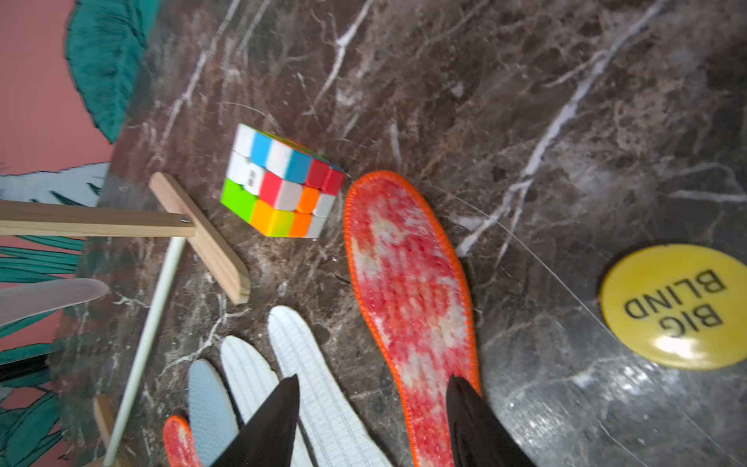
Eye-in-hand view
> Across the image, toward the red-orange insole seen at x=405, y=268, which way does the yellow disc need to go? Left or right?
Left.
> Which vertical direction in image space decreases the gripper's distance from the yellow disc?
Up.
